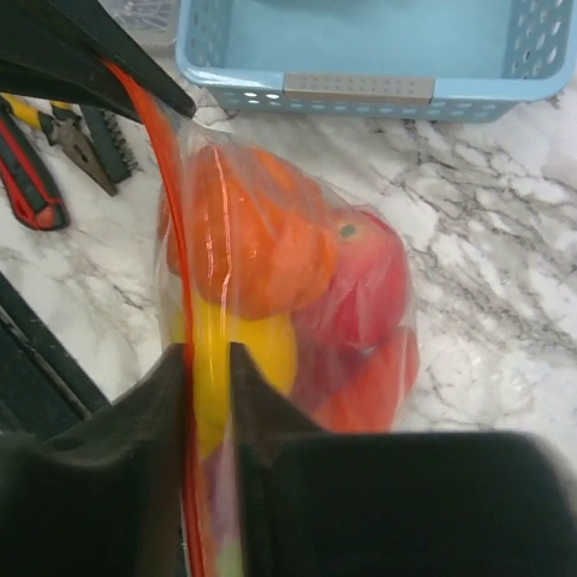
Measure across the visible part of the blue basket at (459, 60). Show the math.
Actual size ≈ 20.6 cm
Opposite edges: (177, 61), (575, 61)
Size in pixels = 575 − 177 = 398 px
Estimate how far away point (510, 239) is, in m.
0.314
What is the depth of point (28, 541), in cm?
3.8
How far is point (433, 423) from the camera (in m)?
0.326
